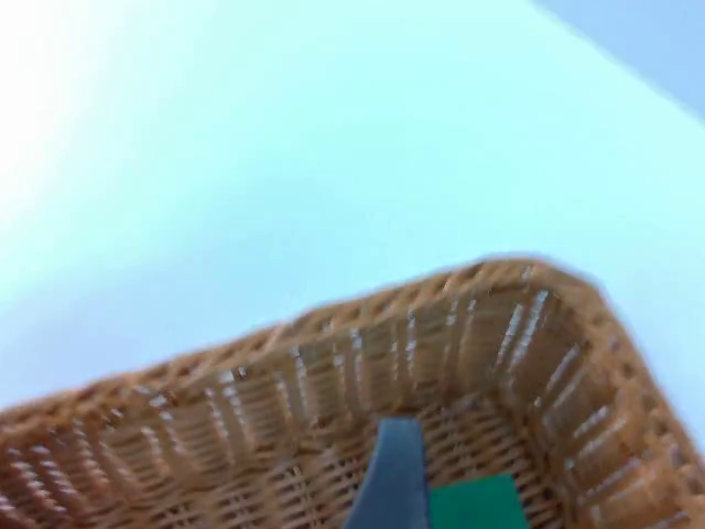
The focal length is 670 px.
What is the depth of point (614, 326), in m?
0.26
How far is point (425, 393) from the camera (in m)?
0.29
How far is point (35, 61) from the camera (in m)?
0.41
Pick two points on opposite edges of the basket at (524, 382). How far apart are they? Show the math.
Real size ≈ 21.6 cm
Edges: (60, 393), (660, 393)
Size in the image = 660 − 60 = 600 px
